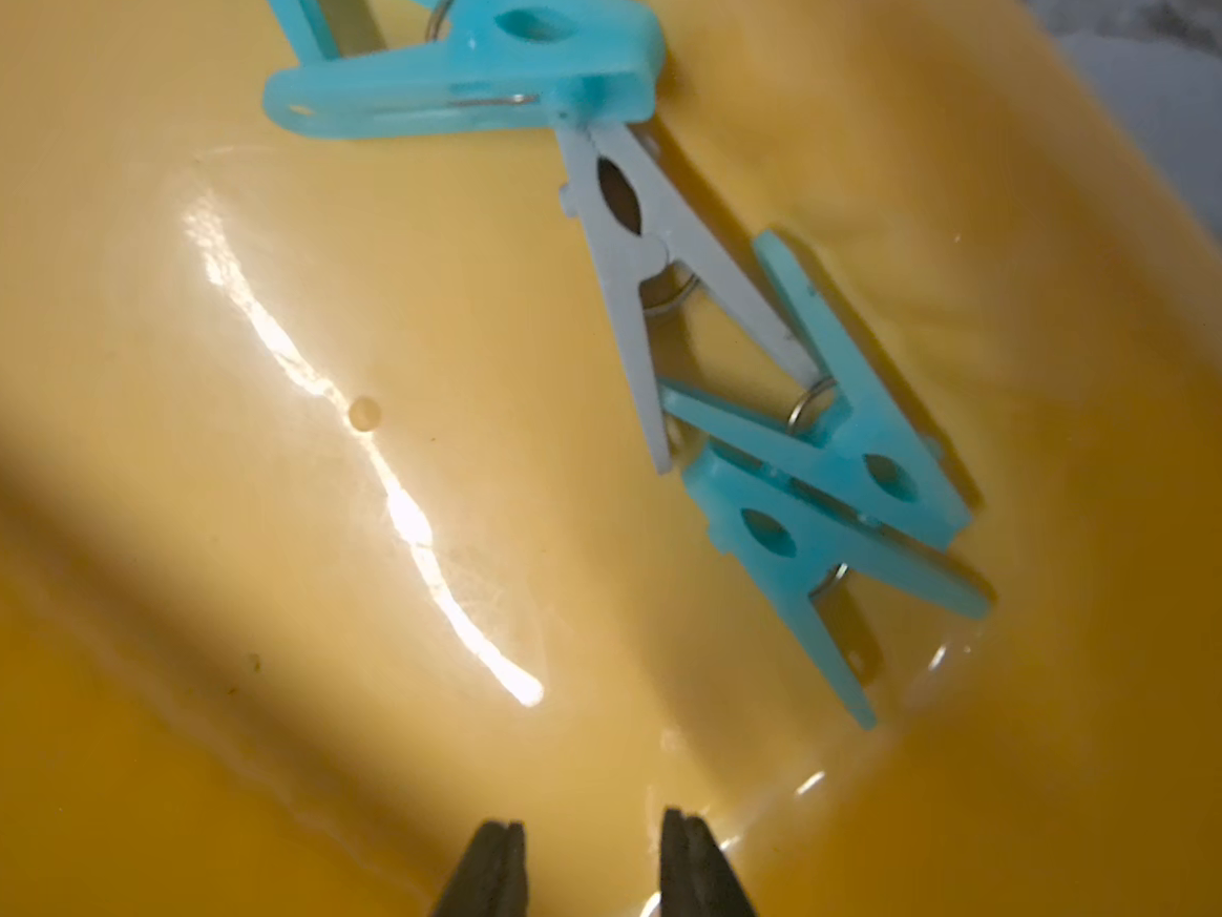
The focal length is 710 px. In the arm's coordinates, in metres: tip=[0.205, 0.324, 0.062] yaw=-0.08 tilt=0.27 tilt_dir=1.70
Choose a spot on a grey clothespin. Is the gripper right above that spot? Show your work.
Grey clothespin: pixel (647, 235)
Going straight down, the gripper lands at: (612, 681)
Gap right in the picture ≈ 0.006 m
Gap up in the picture ≈ 0.077 m
Picture right, in the arm's axes = (cos(yaw), sin(yaw)) = (cos(-0.08), sin(-0.08)) = (0.997, -0.080)
Picture up, in the arm's axes = (-sin(yaw), cos(yaw)) = (0.080, 0.997)
Move = gap right * picture right + gap up * picture up = 0.006 * (0.997, -0.080) + 0.077 * (0.080, 0.997) = (0.012, 0.076) m
Target = tip + move = (0.205, 0.324) + (0.012, 0.076) = (0.217, 0.400) m
Length of the move = sqrt(0.012^2 + 0.076^2) = 0.077 m
Lined up (within 0.02 m)? 0.077 >= 0.02, so no
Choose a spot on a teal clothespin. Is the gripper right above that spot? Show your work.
Teal clothespin: pixel (549, 51)
Going straight down, the gripper lands at: (612, 681)
Gap right in the picture ≈ -0.008 m
Gap up in the picture ≈ 0.099 m
Picture right, in the arm's axes = (cos(yaw), sin(yaw)) = (cos(-0.08), sin(-0.08)) = (0.997, -0.080)
Picture up, in the arm's axes = (-sin(yaw), cos(yaw)) = (0.080, 0.997)
Move = gap right * picture right + gap up * picture up = -0.008 * (0.997, -0.080) + 0.099 * (0.080, 0.997) = (0.000, 0.099) m
Target = tip + move = (0.205, 0.324) + (0.000, 0.099) = (0.205, 0.423) m
Length of the move = sqrt(0.000^2 + 0.099^2) = 0.099 m
Lined up (within 0.02 m)? 0.099 >= 0.02, so no
